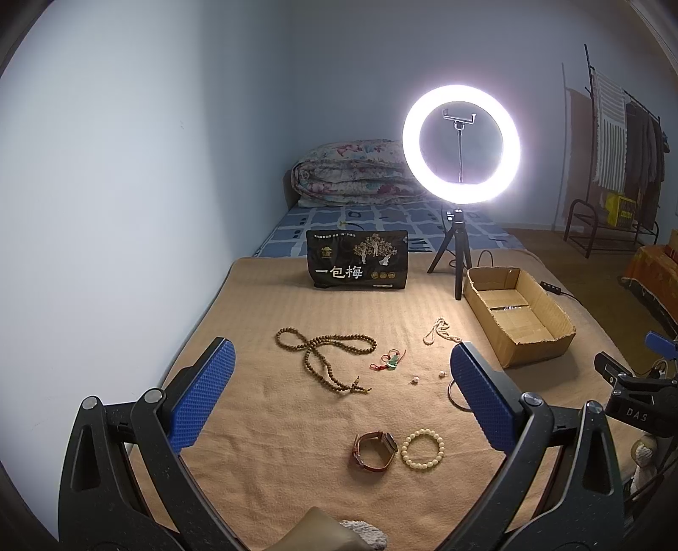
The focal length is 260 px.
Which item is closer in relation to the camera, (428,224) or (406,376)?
(406,376)

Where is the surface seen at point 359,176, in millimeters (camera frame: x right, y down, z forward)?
(102, -453, 1260)

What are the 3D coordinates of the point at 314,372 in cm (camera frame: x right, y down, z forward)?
(-4.2, 17.5, 40.9)

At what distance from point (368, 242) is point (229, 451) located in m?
0.498

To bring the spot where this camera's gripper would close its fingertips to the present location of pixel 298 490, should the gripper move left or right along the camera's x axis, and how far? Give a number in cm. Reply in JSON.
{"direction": "left", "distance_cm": 5.2}

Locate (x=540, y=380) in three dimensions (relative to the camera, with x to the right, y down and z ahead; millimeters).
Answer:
(353, 200, 325)

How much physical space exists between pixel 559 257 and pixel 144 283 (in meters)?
2.152

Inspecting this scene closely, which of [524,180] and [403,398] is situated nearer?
[403,398]

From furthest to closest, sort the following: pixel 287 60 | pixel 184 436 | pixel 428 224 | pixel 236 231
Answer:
pixel 287 60
pixel 428 224
pixel 236 231
pixel 184 436

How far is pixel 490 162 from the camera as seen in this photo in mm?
460

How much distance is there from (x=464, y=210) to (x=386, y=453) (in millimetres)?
1227

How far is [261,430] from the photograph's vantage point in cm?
31.6

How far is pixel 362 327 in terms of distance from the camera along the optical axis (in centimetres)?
51.0

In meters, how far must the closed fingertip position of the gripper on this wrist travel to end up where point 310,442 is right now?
0.272

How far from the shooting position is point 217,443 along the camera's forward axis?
28.8cm

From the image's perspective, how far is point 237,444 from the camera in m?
0.292

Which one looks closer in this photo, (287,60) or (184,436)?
(184,436)

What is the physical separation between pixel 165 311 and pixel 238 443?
0.979ft

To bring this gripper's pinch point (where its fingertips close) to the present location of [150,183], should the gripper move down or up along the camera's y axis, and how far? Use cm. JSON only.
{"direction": "up", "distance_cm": 19.4}

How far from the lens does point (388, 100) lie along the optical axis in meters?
1.437

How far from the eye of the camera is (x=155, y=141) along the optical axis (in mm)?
375

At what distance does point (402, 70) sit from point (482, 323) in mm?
1645

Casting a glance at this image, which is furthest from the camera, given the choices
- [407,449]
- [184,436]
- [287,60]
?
[287,60]

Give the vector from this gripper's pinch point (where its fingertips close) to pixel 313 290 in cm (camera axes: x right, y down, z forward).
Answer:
(-6.4, 2.3, 50.5)

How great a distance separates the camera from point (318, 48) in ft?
4.154

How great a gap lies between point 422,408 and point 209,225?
0.626m

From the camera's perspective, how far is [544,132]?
1.400 m
